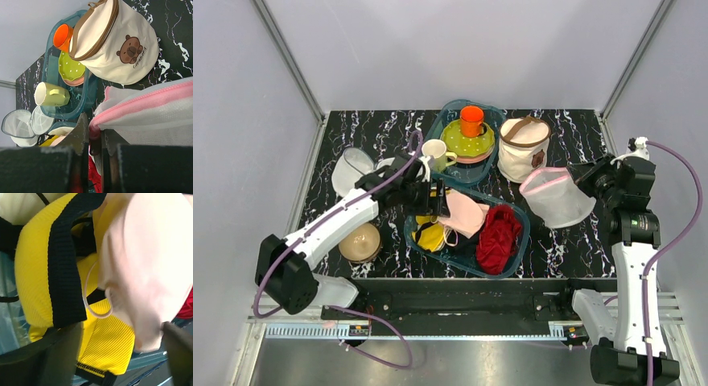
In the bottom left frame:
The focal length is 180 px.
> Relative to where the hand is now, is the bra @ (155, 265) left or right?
To line up with the bra @ (155, 265), the gripper must shift right.
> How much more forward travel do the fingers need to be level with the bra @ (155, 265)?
The fingertips would draw level with the bra @ (155, 265) after a forward move of 2.2cm.
